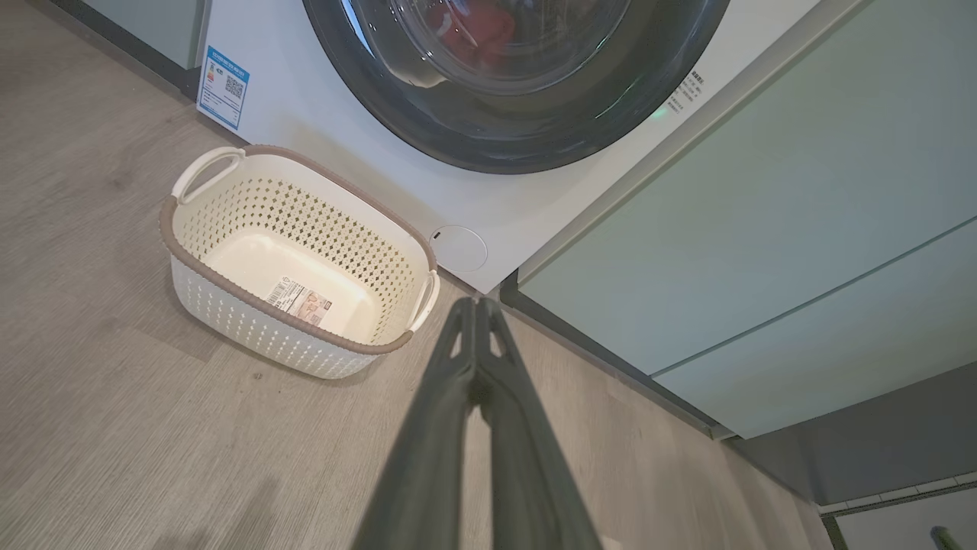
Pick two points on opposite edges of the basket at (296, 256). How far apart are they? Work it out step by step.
Real size ≈ 25.9 cm
Opposite edges: (242, 344), (344, 181)
Apparent size = √((344 − 242)² + (344 − 181)²) = 192 px
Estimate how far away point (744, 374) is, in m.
0.846
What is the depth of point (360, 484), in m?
0.479
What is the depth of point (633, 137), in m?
0.522
